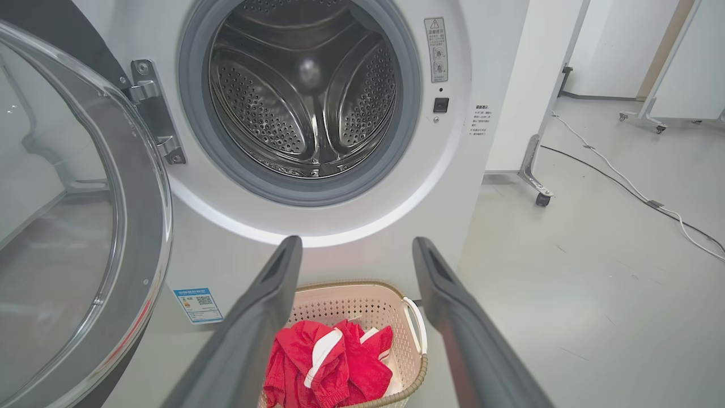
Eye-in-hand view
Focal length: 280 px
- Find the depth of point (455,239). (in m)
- 0.532 meters
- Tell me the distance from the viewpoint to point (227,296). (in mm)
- 525 millimeters
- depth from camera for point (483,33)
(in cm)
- 33.6 centimeters
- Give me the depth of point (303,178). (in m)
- 0.465 meters
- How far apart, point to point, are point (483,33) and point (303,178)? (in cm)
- 32.4 centimeters
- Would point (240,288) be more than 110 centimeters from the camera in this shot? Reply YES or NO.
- NO
